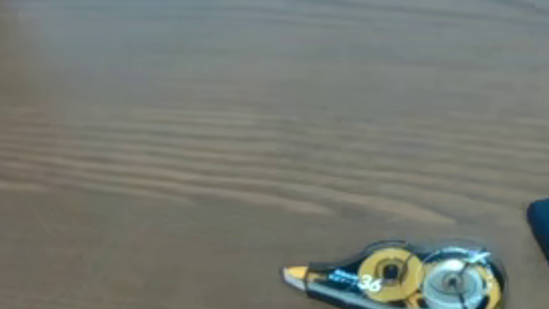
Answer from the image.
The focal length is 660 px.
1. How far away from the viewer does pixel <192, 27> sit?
51.1 cm
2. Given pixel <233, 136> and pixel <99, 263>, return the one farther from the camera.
Pixel <233, 136>
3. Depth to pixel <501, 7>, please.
47.4 cm
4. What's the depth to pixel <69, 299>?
31.7 cm
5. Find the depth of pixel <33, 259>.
34.2 cm
